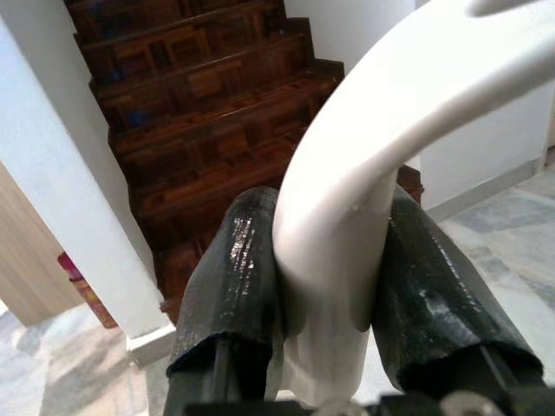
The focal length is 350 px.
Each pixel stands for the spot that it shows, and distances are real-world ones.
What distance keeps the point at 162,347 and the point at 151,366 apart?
0.072 m

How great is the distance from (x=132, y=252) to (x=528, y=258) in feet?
3.792

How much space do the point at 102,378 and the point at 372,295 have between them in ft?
4.168

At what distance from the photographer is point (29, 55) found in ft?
2.328

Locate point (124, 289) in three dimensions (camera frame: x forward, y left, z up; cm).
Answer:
(95.3, 41.3, -23.3)

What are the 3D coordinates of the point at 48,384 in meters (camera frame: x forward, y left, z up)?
(1.115, 0.724, -0.575)

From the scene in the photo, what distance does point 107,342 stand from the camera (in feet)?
3.958

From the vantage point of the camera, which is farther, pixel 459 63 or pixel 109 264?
pixel 109 264

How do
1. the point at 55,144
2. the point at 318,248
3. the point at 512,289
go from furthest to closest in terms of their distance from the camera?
1. the point at 512,289
2. the point at 55,144
3. the point at 318,248

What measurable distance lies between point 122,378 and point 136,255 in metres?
0.428

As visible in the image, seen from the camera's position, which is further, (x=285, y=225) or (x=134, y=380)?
(x=134, y=380)

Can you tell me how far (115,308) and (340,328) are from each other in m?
1.043

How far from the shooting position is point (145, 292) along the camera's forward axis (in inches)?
38.52

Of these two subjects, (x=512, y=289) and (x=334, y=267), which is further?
(x=512, y=289)

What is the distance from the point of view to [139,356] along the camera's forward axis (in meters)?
1.050

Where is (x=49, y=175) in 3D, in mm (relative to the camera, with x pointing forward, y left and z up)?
(797, 514, 62)

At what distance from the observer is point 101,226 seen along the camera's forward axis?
0.868 meters

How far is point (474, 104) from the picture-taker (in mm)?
67

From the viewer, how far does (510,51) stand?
60 mm

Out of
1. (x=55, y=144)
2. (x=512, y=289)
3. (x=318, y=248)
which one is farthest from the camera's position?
(x=512, y=289)

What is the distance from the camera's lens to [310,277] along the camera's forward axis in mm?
62

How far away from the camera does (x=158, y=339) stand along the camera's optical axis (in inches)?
41.16

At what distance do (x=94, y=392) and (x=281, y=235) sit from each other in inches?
49.45
